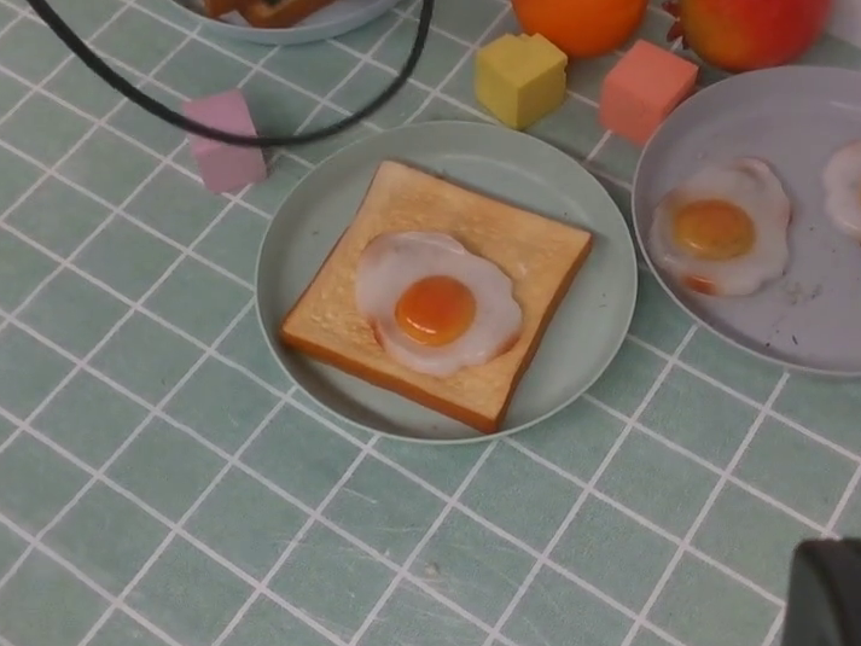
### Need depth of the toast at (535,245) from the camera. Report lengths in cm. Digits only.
53.7

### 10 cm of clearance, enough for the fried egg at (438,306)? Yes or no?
Yes

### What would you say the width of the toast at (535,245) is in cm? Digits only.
11.3

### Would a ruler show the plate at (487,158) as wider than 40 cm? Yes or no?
No

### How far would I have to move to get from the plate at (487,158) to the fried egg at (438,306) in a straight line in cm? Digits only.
10.7

